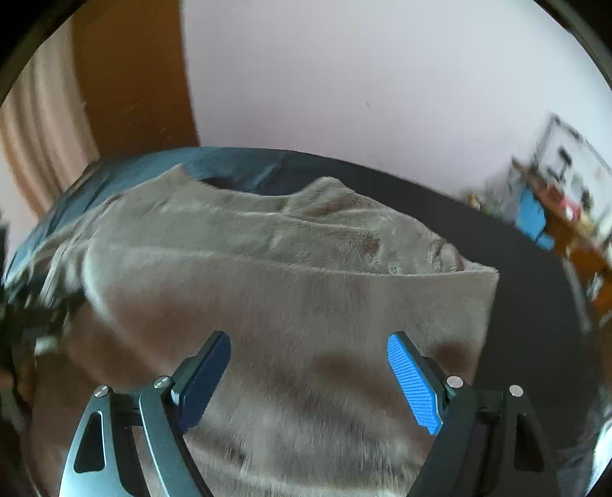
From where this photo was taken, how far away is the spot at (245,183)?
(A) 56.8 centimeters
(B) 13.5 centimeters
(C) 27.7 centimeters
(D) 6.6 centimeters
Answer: (C) 27.7 centimeters
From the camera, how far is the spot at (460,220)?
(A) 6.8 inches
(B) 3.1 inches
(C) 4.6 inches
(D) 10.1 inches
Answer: (D) 10.1 inches
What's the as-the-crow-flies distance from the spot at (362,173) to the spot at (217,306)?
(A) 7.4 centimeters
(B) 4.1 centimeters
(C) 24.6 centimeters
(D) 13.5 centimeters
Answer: (C) 24.6 centimeters
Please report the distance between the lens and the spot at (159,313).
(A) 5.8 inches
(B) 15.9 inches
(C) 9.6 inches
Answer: (A) 5.8 inches
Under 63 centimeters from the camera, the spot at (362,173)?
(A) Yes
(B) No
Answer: (A) Yes
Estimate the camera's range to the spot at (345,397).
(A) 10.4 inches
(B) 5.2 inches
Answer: (B) 5.2 inches
